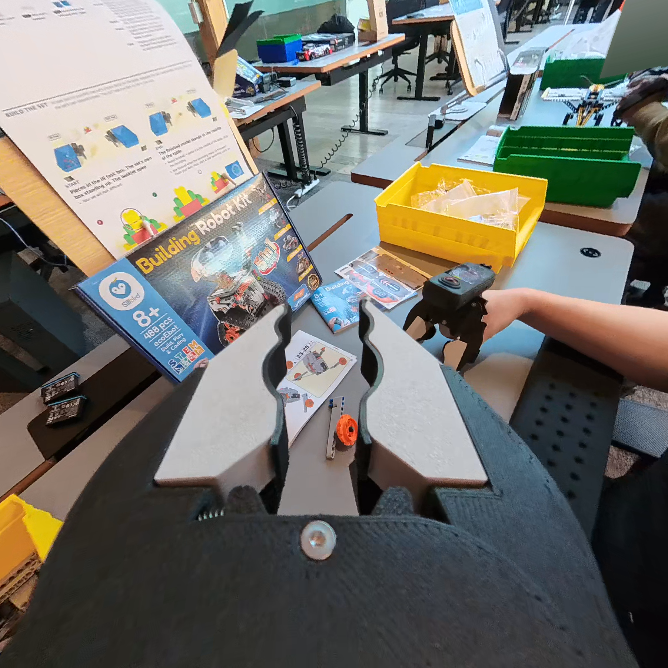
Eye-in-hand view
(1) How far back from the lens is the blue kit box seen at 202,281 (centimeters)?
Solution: 42.1 cm
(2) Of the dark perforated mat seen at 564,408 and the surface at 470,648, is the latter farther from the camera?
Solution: no
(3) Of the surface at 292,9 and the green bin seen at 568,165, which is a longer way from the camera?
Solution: the surface at 292,9
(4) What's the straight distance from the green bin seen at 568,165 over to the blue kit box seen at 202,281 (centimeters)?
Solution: 81.4 cm
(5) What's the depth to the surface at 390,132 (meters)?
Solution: 3.197 m
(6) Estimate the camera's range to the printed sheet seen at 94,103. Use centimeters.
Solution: 37.0 cm
